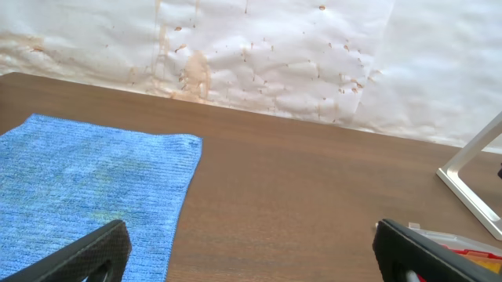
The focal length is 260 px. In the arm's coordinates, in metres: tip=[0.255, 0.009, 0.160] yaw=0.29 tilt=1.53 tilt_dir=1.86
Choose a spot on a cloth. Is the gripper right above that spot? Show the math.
Cloth: at (89, 175)
Going straight down, the gripper lands: below the image
Gap right in the image ≈ -0.196 m
Gap up in the image ≈ 0.191 m
Image right, in the arm's axes = (cos(yaw), sin(yaw)) = (cos(0.29), sin(0.29)) = (0.958, 0.286)
Image up, in the arm's axes = (-sin(yaw), cos(yaw)) = (-0.286, 0.958)
Move = gap right × image right + gap up × image up = -0.196 × (0.958, 0.286) + 0.191 × (-0.286, 0.958) = (-0.242, 0.127) m
Target = tip + move = (0.255, 0.009) + (-0.242, 0.127) = (0.013, 0.136) m
Length of the move = √((-0.242)² + 0.127²) = 0.273 m
Lined up (within 0.02 m)? 0.273 ≥ 0.02, so no
